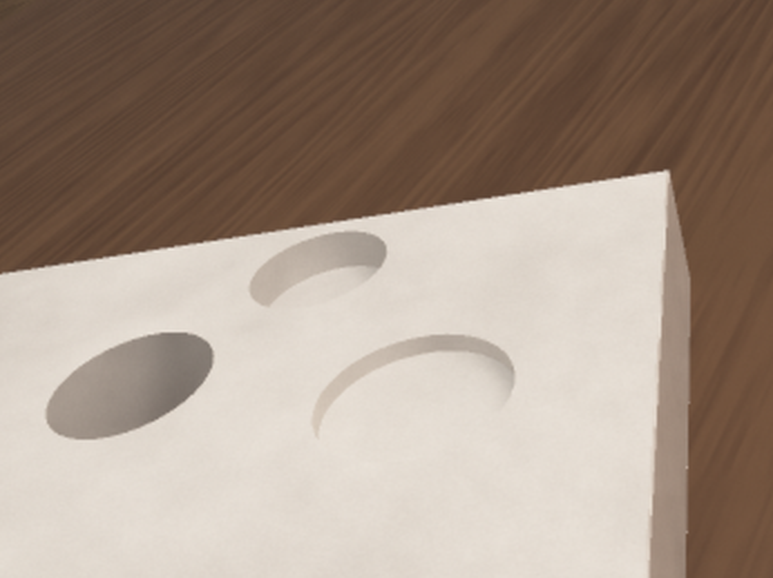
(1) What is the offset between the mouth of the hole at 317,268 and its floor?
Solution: 11 mm
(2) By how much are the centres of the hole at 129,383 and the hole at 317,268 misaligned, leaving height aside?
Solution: 56 mm
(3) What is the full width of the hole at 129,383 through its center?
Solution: 42 mm
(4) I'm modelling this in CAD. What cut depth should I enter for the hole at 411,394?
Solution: 4 mm
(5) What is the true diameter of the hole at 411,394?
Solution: 43 mm
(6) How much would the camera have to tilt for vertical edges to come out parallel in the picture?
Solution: 29°
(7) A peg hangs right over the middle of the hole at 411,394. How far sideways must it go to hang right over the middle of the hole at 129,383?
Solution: 75 mm
